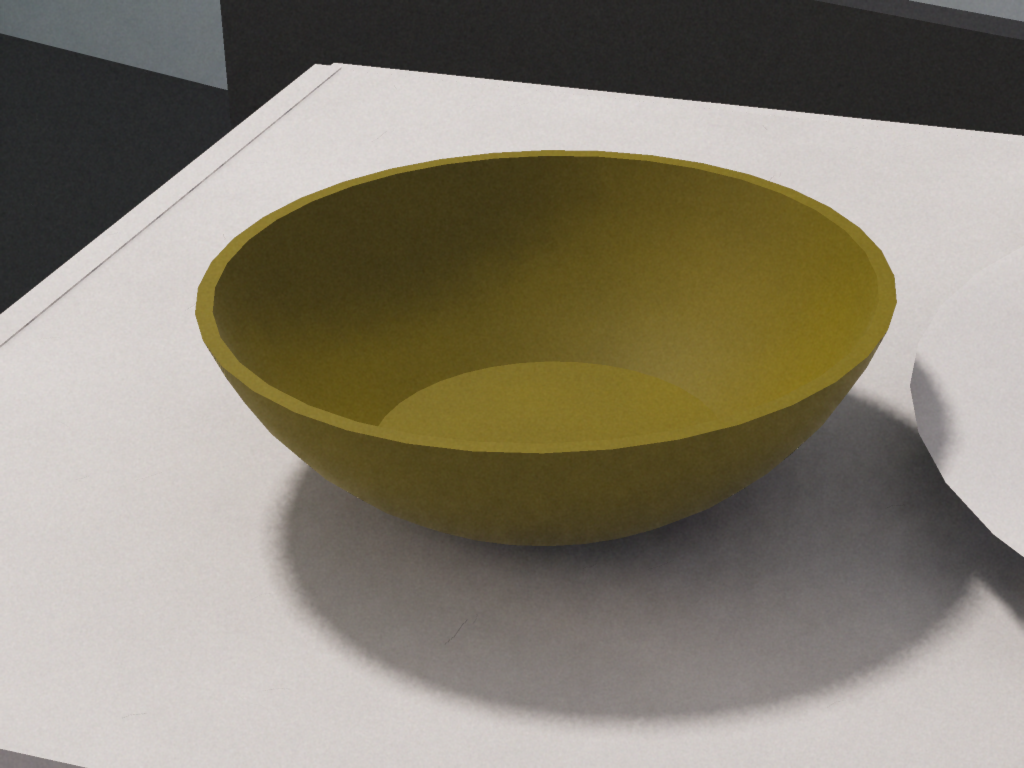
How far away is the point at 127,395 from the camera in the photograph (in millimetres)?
449

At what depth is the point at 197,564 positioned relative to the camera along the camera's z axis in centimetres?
39.4

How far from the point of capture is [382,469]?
36.4 centimetres

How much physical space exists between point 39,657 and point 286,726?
0.045 metres

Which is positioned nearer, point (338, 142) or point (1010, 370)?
point (1010, 370)

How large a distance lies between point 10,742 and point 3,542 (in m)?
0.059

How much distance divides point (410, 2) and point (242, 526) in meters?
0.725

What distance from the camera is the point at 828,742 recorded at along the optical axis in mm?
346

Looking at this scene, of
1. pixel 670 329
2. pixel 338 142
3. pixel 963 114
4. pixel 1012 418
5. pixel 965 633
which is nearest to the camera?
pixel 965 633

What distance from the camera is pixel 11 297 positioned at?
319.7 centimetres

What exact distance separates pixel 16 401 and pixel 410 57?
687 mm

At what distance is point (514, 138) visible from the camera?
56.0cm

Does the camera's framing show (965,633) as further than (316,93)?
No

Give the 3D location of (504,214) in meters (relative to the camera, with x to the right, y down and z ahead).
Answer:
(-0.001, -0.033, 0.455)

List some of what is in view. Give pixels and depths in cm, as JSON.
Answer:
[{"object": "bowl", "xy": [546, 336], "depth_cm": 45.0}]

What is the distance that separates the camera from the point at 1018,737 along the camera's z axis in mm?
345

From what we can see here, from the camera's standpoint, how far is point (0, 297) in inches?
125.92

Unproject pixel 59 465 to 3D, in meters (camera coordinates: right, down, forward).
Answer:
(-0.082, 0.015, 0.425)
